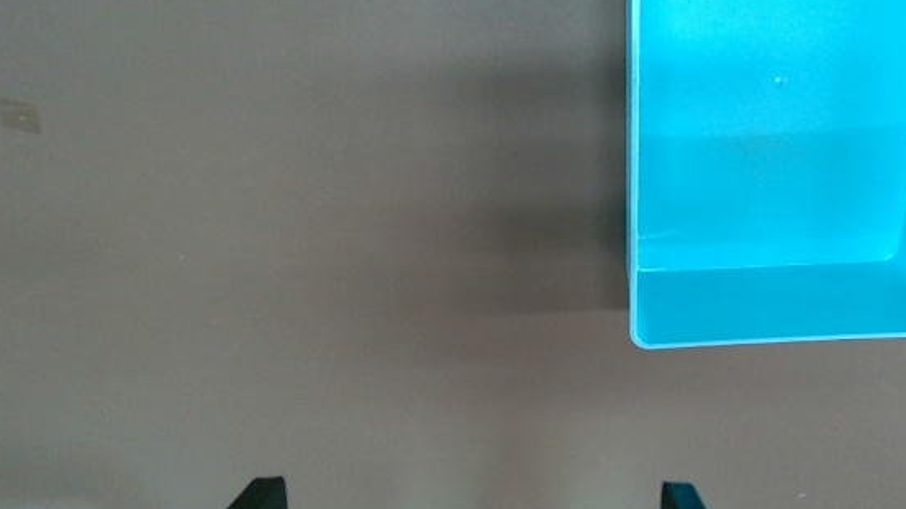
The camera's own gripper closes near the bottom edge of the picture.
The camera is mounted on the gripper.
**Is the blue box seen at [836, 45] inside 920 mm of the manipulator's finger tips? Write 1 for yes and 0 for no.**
1

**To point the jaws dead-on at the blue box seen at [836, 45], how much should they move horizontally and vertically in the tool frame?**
right: 237 mm; up: 184 mm

